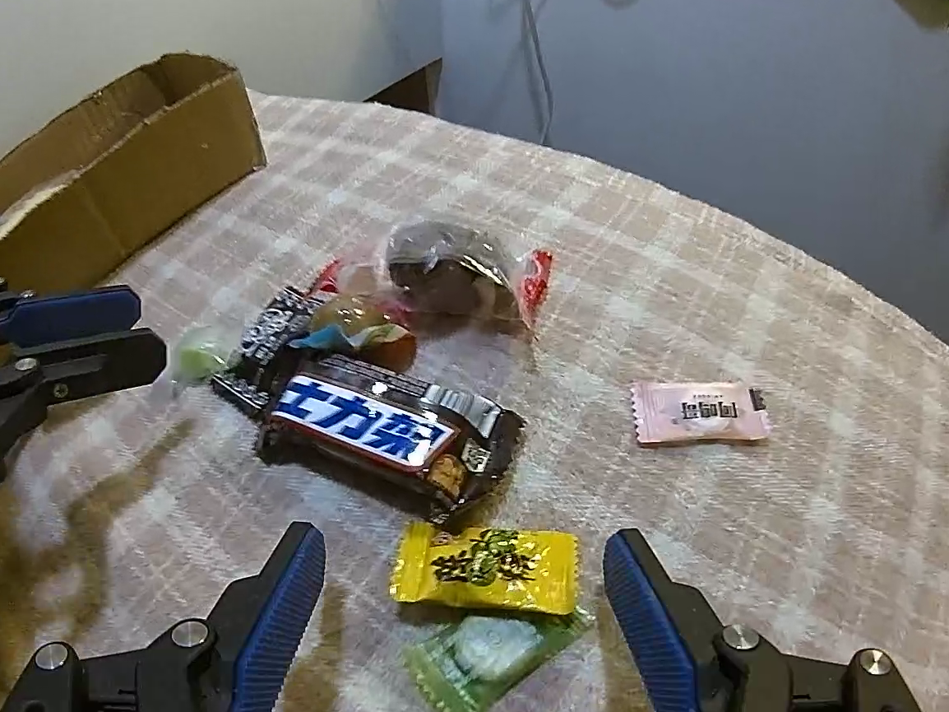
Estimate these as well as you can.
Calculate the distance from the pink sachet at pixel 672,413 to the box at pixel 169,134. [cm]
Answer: Approx. 25.9 centimetres
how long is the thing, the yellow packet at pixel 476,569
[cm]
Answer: Approx. 4.8 centimetres
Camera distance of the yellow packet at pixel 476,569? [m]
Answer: Approx. 0.126 metres
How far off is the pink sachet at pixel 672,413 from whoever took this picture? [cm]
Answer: Approx. 15.4 centimetres
